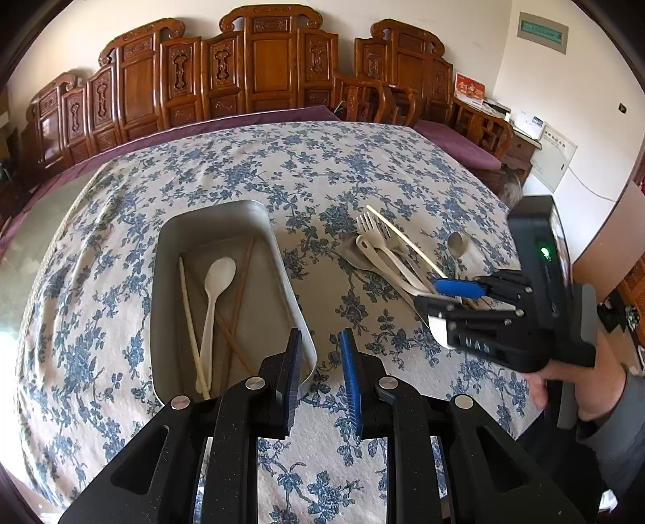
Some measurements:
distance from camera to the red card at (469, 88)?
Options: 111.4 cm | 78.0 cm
111.4 cm
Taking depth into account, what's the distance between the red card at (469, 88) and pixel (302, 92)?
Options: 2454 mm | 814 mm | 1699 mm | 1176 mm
1176 mm
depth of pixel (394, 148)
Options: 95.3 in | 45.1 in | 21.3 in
21.3 in
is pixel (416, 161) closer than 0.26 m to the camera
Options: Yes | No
No
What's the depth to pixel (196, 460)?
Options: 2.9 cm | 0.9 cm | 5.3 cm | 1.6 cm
5.3 cm
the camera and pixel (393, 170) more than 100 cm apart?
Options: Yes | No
No
